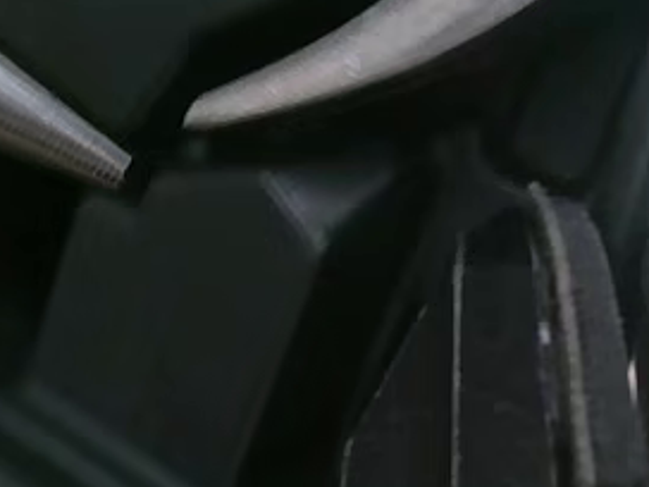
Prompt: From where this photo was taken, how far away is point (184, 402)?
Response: 115 mm, roughly.

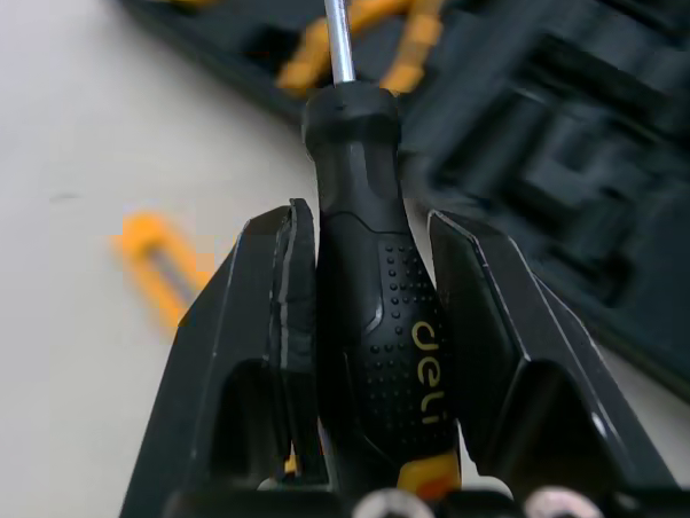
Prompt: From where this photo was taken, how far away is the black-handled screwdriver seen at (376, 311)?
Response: 72 mm, roughly.

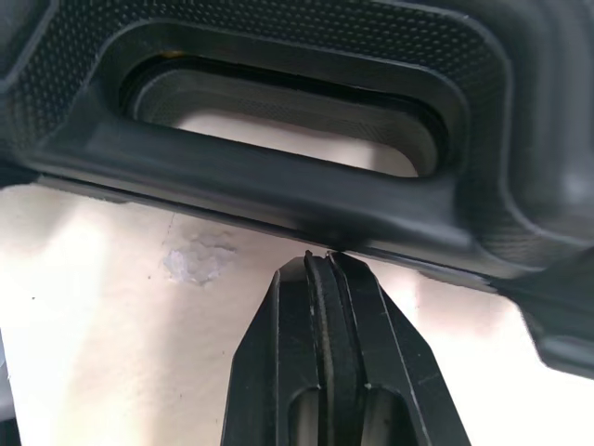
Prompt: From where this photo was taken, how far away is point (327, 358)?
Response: 60 mm, roughly.

